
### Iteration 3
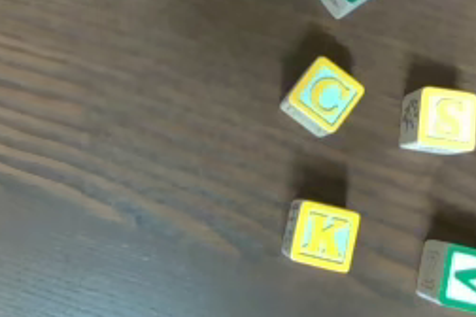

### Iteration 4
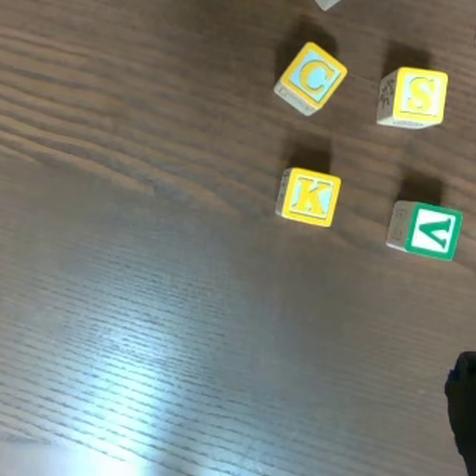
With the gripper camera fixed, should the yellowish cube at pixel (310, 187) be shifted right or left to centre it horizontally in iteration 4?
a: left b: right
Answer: a
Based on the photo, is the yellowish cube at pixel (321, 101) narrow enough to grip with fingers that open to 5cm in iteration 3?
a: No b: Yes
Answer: b
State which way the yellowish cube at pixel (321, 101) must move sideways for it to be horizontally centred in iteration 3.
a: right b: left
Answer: b
